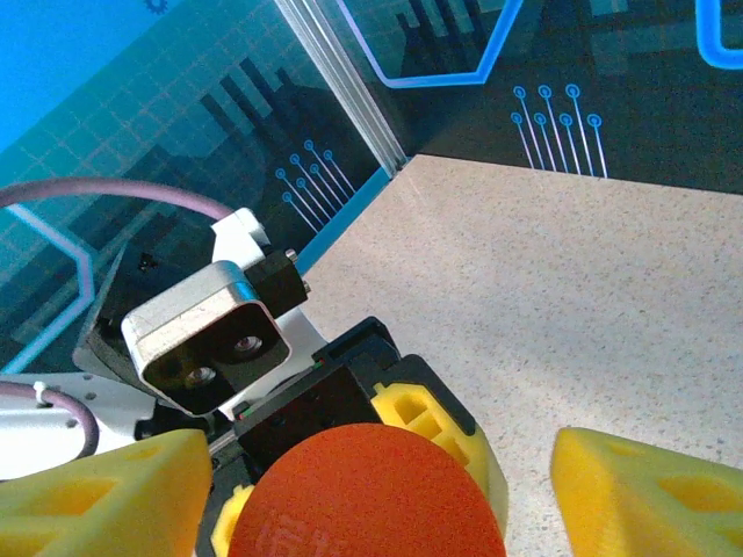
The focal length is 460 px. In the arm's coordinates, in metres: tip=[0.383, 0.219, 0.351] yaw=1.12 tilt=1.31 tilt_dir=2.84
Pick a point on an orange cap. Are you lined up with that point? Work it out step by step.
Orange cap: at (362, 490)
Going straight down, the gripper lands at: (379, 451)
Gap right in the image ≈ -0.001 m
Gap up in the image ≈ -0.010 m
Image right, in the arm's axes = (cos(yaw), sin(yaw)) = (cos(1.12), sin(1.12)) = (0.436, 0.900)
Image up, in the arm's axes = (-sin(yaw), cos(yaw)) = (-0.900, 0.436)
Move = gap right × image right + gap up × image up = -0.001 × (0.436, 0.900) + (-0.010) × (-0.900, 0.436) = (0.009, -0.005) m
New position = tip + move = (0.383, 0.219) + (0.009, -0.005) = (0.392, 0.214) m
Distance to move = √(0.009² + (-0.005)²) = 0.010 m
Lined up (within 0.02 m)? 0.010 < 0.02, so yes
